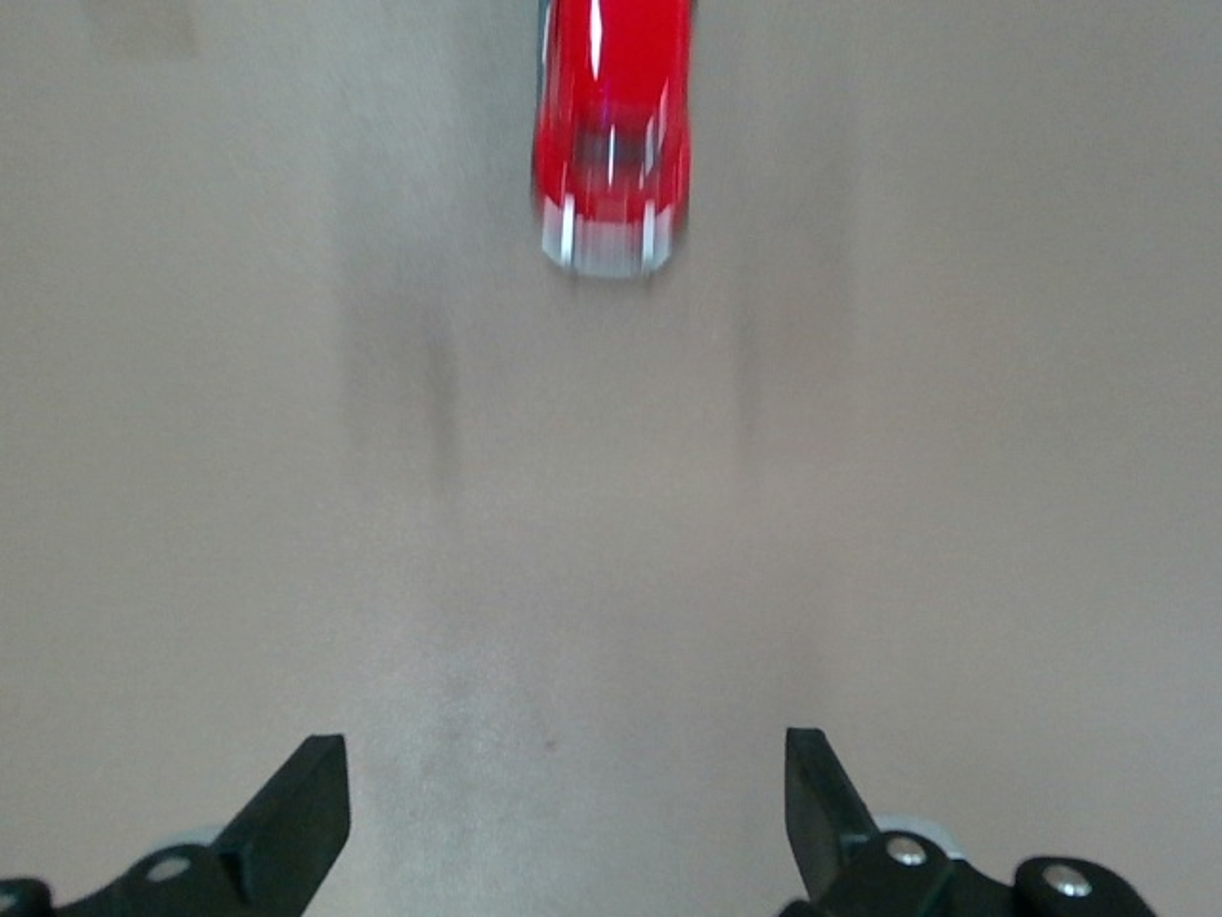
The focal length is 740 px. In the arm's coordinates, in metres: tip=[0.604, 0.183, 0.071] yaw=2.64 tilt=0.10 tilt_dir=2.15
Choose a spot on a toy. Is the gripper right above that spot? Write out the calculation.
Toy: pixel (611, 134)
Going straight down, the gripper lands at: (565, 627)
Offset right in the picture ~ 0.015 m
Offset up in the picture ~ 0.143 m
Picture right, in the arm's axes = (cos(yaw), sin(yaw)) = (cos(2.64), sin(2.64)) = (-0.877, 0.481)
Picture up, in the arm's axes = (-sin(yaw), cos(yaw)) = (-0.481, -0.877)
Move = offset right * picture right + offset up * picture up = 0.015 * (-0.877, 0.481) + 0.143 * (-0.481, -0.877) = (-0.082, -0.118) m
Goal = tip + move = (0.604, 0.183) + (-0.082, -0.118) = (0.522, 0.065) m
Distance to move = sqrt((-0.082)**2 + (-0.118)**2) = 0.144 m
Lined up (within 0.02 m)? 0.144 >= 0.02, so no
